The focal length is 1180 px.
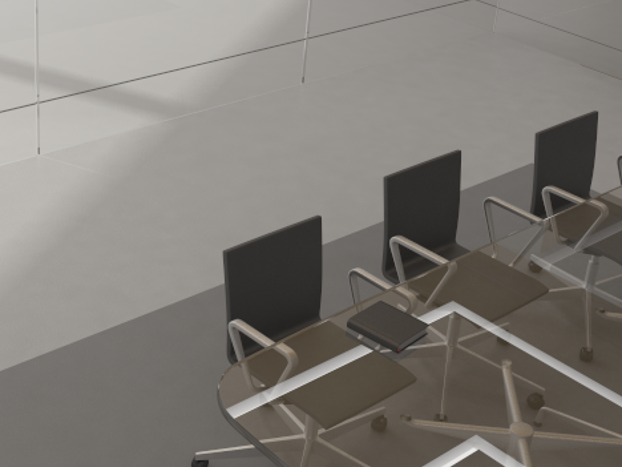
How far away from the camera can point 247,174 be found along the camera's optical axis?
598 cm

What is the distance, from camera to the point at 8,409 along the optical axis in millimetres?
4123

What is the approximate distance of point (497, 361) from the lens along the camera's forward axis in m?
3.40

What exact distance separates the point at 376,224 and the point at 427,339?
2.20 meters

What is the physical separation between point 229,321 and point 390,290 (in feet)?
1.69

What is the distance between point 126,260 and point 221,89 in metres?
1.85

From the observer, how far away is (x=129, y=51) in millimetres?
6096

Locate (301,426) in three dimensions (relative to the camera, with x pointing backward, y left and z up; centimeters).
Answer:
(-304, 3, -50)

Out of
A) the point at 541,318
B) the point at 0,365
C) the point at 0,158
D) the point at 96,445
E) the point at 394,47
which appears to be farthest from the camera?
the point at 394,47

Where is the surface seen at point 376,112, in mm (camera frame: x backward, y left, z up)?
(-6868, -379, 702)

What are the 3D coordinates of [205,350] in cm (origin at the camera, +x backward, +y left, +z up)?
(-456, 41, -45)

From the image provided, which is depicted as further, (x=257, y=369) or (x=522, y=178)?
(x=522, y=178)

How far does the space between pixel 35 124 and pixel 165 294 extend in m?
1.47

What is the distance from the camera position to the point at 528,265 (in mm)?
3915

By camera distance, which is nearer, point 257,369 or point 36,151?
point 257,369

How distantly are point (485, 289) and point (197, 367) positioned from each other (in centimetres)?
125

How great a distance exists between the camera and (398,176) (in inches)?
168

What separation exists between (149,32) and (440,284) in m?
2.96

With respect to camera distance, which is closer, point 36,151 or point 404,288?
point 404,288

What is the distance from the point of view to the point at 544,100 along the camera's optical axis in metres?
7.28

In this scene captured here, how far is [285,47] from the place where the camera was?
6.92 m

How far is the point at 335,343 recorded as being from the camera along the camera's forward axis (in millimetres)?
3395

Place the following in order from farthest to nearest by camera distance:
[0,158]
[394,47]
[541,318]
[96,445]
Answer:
[394,47] > [0,158] > [96,445] > [541,318]
